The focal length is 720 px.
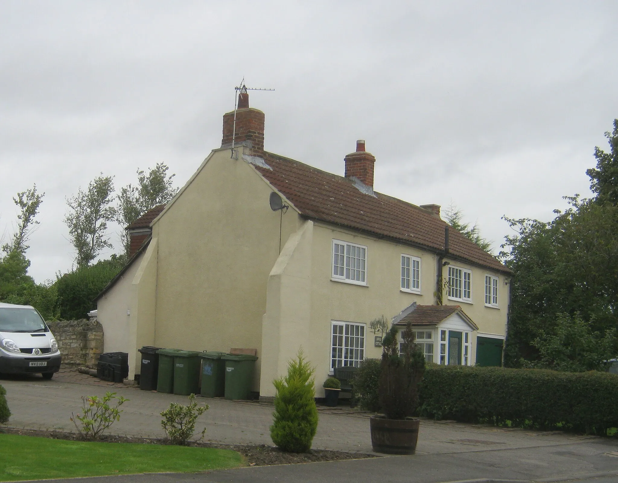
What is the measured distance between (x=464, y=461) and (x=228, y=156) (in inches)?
524

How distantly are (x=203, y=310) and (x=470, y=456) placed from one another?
39.0ft

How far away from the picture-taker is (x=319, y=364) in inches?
809

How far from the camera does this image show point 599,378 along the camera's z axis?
51.5ft

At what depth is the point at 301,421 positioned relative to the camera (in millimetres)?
10531

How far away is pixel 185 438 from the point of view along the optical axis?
10492 millimetres

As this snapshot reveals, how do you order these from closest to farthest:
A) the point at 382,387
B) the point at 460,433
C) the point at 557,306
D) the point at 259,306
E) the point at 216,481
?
the point at 216,481 → the point at 382,387 → the point at 460,433 → the point at 259,306 → the point at 557,306

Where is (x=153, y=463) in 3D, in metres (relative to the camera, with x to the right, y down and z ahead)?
(-1.92, 2.74, 8.91)

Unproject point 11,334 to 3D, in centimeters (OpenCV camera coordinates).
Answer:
(-843, 263, 2042)

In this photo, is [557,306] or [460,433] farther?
[557,306]

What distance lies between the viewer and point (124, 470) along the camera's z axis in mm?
8344

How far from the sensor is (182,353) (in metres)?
20.5

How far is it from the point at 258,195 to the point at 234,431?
9491 mm

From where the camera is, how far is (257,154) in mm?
22328

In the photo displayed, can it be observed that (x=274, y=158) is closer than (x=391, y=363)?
No

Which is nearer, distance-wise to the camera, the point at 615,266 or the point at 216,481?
the point at 216,481

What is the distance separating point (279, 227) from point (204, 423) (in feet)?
25.9

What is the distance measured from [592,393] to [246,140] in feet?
40.0

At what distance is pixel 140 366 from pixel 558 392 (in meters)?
12.2

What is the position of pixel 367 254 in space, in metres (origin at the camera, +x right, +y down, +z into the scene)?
(1.82, 0.39, 22.52)

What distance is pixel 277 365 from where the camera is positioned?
19047 mm

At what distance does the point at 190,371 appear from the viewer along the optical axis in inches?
802

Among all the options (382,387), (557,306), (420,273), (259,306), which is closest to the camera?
(382,387)
